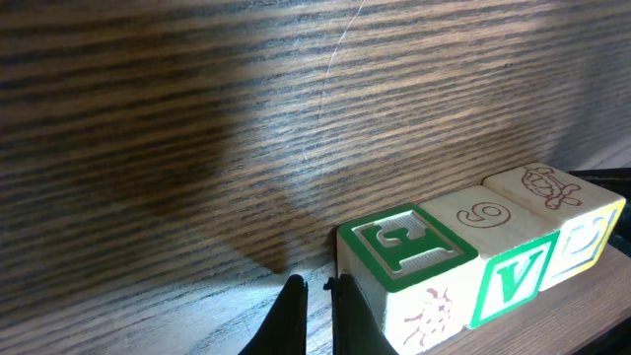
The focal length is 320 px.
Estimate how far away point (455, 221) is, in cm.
10.0
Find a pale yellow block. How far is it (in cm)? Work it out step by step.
Location: (582, 207)
Opposite edges: (537, 162), (593, 263)
Apparent span = √((593 - 537)² + (263 - 162)²) = 115 px
Physical span ≈ 4.0 cm
Depth = focal length · physical span / apparent span = 320 · 4.0 / 115 = 11.1 cm
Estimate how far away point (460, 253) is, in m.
0.088
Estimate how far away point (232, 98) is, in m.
0.071
